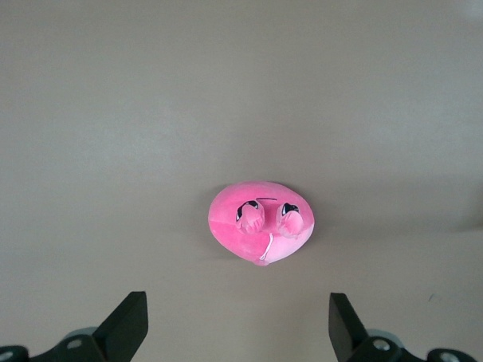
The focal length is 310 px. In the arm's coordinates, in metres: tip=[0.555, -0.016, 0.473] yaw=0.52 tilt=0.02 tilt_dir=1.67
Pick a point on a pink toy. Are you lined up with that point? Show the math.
Pink toy: at (263, 221)
Where the gripper would land: (249, 223)
Error right in the picture ≈ 0.022 m
Error up in the picture ≈ 0.001 m
Picture right, in the arm's axes = (cos(yaw), sin(yaw)) = (cos(0.52), sin(0.52)) = (0.868, 0.497)
Picture up, in the arm's axes = (-sin(yaw), cos(yaw)) = (-0.497, 0.868)
Move = error right × picture right + error up × picture up = 0.022 × (0.868, 0.497) + 0.001 × (-0.497, 0.868) = (0.019, 0.012) m
Goal = tip + move = (0.555, -0.016) + (0.019, 0.012) = (0.574, -0.004) m
Length of the move = √(0.019² + 0.012²) = 0.022 m
Lined up (within 0.02 m)? 0.022 ≥ 0.02, so no
